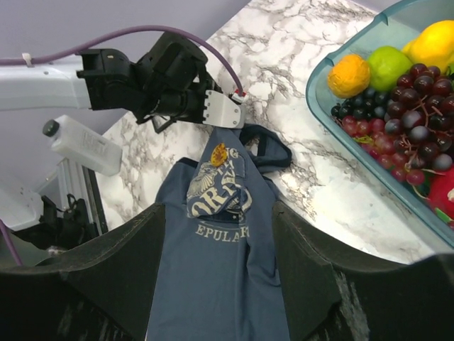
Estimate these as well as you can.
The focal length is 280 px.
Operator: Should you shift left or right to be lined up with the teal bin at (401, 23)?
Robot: Right
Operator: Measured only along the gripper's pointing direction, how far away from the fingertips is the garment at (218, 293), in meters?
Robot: 0.058 meters
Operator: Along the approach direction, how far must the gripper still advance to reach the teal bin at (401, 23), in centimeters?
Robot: 35.6 centimeters
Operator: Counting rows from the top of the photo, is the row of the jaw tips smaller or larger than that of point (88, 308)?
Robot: Smaller
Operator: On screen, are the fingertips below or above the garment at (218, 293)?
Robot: Above
